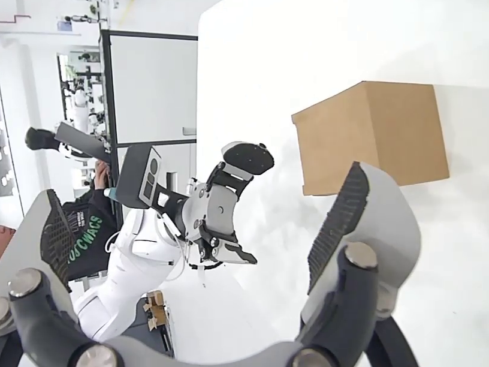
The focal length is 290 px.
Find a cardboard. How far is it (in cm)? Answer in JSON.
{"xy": [386, 126], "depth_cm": 21.0}
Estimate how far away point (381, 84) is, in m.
0.213
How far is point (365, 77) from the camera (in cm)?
29.7
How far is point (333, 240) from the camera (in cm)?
9.0
